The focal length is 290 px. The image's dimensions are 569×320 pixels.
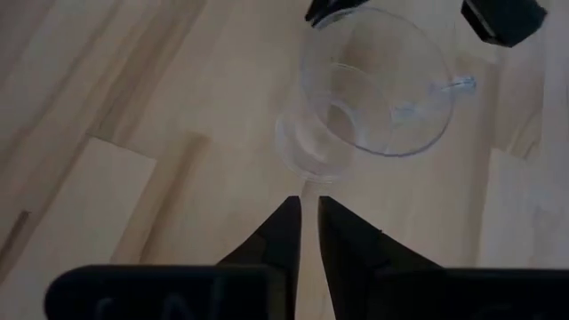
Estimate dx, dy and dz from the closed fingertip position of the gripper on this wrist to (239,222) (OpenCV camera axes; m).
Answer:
(-0.040, 0.018, 0.072)

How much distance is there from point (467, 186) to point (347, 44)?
14.6 centimetres

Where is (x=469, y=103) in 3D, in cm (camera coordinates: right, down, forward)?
(15.6, -5.1, 24.2)

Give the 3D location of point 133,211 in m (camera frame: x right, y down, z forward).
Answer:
(-0.091, 0.029, 0.170)

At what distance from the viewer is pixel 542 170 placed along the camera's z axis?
24.3 cm

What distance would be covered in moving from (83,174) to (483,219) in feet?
0.916

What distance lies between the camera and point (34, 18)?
7.15 inches

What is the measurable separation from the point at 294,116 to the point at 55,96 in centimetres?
15.1

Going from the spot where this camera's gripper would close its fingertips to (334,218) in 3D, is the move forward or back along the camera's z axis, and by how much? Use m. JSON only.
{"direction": "back", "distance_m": 0.025}

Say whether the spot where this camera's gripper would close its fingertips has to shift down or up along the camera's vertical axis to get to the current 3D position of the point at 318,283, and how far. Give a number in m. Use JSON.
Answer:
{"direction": "down", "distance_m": 0.058}

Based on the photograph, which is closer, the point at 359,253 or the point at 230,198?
the point at 359,253

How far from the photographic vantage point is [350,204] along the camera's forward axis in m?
0.200

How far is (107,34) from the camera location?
0.189m

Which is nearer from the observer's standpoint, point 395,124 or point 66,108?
point 66,108

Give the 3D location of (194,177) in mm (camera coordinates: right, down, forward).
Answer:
(-58, 9, 182)

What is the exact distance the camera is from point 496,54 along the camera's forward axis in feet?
0.856

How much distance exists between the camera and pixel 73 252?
0.522 ft

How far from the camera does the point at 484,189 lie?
0.743ft

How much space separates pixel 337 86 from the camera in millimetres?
218

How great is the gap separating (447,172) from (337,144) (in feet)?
0.303

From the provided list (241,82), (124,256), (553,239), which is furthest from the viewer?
(553,239)

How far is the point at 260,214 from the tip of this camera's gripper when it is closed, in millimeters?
82

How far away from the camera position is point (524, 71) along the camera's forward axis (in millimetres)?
264

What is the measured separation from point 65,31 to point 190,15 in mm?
80

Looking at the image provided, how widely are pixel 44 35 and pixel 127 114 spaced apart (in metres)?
0.073

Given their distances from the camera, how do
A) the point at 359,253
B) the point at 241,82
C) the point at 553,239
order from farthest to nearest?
the point at 553,239
the point at 241,82
the point at 359,253

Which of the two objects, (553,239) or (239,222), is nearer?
(239,222)
